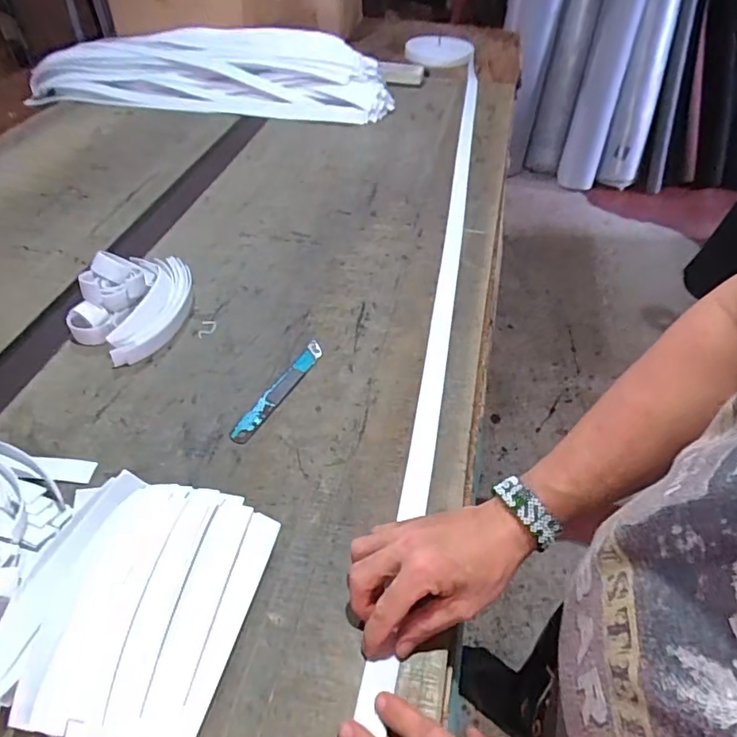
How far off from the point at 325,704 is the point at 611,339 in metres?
1.76

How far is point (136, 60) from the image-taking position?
1.24 metres

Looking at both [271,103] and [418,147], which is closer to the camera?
[418,147]

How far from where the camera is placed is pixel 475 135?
107.0 centimetres

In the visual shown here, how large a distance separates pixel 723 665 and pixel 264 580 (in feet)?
1.12

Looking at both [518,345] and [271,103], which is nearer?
[271,103]

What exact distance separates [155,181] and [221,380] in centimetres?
55.5

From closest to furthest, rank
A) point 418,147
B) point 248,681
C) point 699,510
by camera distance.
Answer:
point 699,510 < point 248,681 < point 418,147

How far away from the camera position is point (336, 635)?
43.1cm

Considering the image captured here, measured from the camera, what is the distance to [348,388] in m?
0.62

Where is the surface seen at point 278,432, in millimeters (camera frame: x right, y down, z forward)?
(-96, 68, 572)

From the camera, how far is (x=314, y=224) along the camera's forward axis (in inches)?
34.18

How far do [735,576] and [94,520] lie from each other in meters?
0.46

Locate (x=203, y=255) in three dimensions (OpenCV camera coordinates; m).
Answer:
(-0.248, -0.170, 0.810)

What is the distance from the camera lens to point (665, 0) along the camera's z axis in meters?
2.15

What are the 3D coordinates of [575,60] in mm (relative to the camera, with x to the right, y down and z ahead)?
(857, -1275, 2230)

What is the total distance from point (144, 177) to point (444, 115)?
656 mm

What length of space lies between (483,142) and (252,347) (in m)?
0.68

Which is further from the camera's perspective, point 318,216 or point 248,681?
point 318,216

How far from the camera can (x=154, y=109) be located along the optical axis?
3.876 feet

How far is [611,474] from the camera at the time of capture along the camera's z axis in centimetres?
39.2

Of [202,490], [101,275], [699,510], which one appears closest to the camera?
[699,510]

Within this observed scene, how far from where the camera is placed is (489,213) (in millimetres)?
891
